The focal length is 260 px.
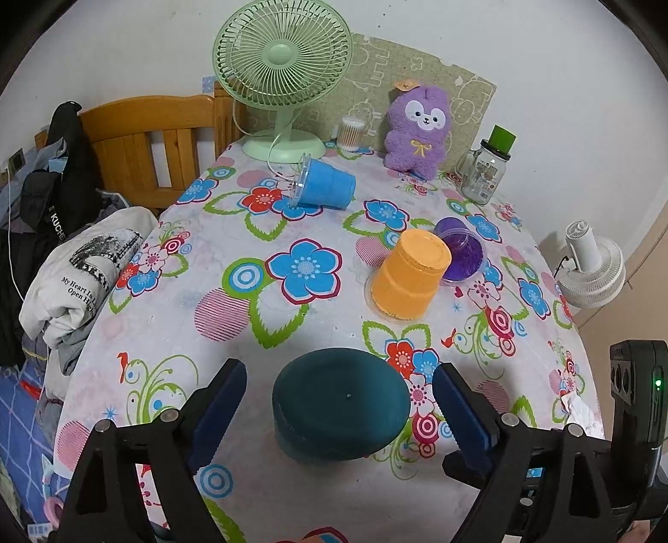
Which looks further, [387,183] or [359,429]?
[387,183]

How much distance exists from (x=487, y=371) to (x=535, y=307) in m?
0.19

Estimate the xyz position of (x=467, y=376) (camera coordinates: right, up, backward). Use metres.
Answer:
(0.141, -0.108, -0.234)

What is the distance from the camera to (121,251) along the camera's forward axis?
0.39 meters

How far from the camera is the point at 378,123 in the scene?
55.2cm

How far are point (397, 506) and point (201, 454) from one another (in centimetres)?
17.9

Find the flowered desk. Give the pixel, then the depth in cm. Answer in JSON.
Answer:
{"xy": [258, 351], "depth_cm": 21.8}

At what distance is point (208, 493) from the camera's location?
12.6cm

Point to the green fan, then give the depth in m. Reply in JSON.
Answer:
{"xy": [284, 74], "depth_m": 0.312}

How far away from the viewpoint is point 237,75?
306 millimetres

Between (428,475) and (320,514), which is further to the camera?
(428,475)

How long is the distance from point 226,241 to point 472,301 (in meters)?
0.32

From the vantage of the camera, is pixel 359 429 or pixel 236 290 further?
pixel 236 290

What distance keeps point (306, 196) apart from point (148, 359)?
0.902ft

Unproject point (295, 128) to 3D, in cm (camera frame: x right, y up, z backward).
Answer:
(-9.5, 35.5, -57.3)

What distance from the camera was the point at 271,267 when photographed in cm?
28.6

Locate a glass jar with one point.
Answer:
(484, 168)

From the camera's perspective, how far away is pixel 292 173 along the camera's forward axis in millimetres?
443

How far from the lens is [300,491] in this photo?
14.3cm

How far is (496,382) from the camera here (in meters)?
0.23
